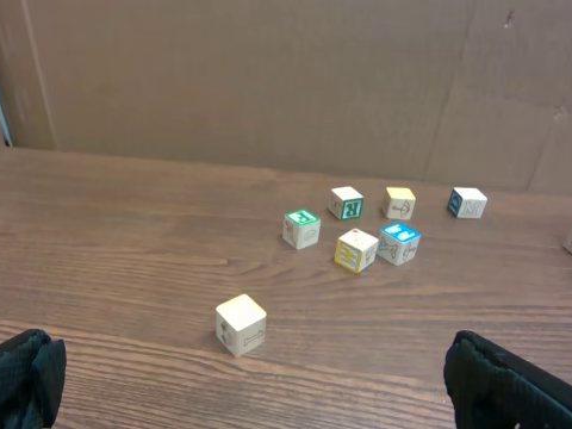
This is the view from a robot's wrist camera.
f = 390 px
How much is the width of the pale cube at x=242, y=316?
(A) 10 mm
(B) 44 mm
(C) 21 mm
B
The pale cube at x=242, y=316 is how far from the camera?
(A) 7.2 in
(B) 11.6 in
B
